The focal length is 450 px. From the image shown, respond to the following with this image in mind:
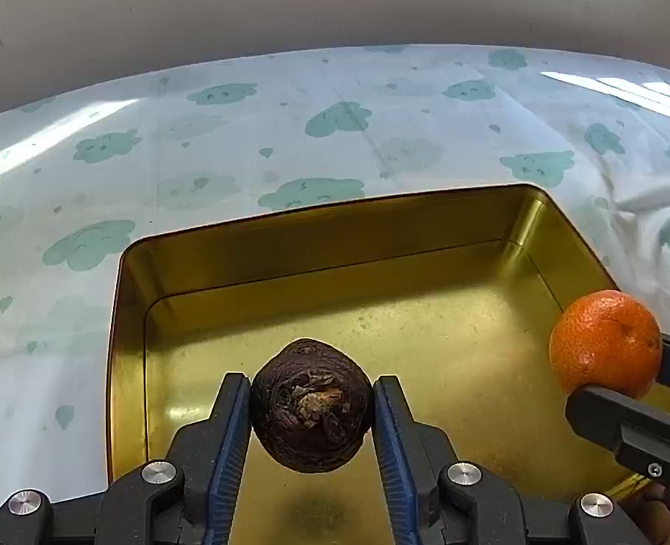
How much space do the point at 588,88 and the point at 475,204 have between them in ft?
1.196

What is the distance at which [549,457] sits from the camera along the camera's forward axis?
0.191 meters

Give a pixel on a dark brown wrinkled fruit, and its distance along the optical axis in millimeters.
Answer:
(312, 405), 109 millimeters

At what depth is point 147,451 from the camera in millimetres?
182

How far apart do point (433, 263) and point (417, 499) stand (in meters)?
0.205

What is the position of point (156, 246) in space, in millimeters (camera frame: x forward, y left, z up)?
(217, 90, 13)

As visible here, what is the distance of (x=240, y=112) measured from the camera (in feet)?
1.259

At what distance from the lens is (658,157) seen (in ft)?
1.218

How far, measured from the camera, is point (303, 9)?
0.530 metres

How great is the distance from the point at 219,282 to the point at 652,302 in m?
0.272

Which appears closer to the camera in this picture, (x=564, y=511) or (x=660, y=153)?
(x=564, y=511)

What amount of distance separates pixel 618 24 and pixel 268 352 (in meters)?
0.810

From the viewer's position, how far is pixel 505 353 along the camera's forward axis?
9.05 inches

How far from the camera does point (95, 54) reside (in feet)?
1.652

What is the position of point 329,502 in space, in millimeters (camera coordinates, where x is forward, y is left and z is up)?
(179, 1, -100)

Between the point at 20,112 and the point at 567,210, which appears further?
the point at 20,112

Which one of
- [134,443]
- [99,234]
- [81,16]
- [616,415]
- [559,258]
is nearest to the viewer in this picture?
[616,415]

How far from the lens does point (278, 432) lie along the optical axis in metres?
0.110

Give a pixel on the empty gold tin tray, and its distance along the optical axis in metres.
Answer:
[233, 270], 0.246 metres
